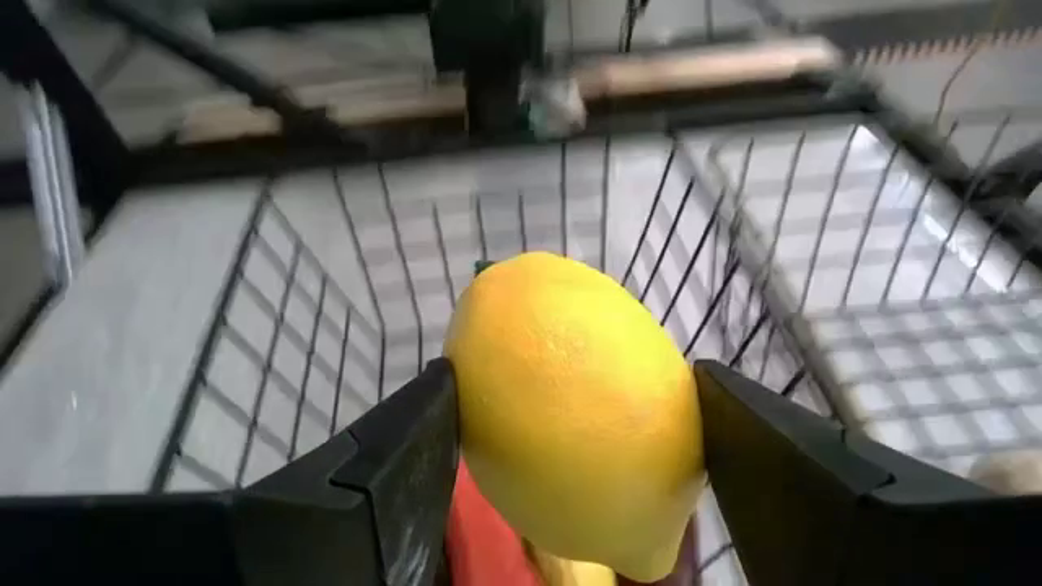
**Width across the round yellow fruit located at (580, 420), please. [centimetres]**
4.8 cm.

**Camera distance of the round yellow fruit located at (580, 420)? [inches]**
3.6 in.

